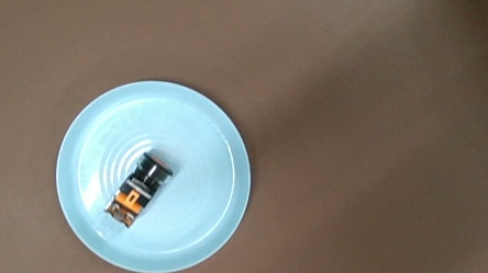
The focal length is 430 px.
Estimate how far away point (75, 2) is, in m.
0.400
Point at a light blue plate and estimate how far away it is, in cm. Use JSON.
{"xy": [195, 213], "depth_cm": 42.8}
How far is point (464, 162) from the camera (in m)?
0.435
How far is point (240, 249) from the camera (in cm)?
44.0
